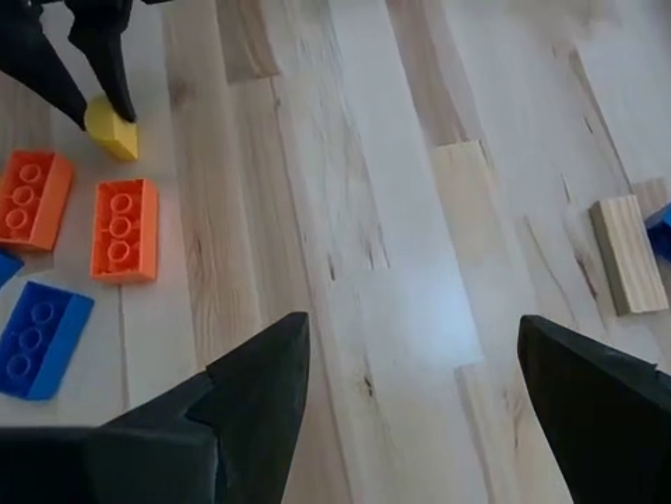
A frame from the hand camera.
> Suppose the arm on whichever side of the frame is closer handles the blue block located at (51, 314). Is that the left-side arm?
Yes
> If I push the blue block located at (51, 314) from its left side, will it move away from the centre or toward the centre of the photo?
Toward the centre
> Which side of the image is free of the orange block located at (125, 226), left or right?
Right
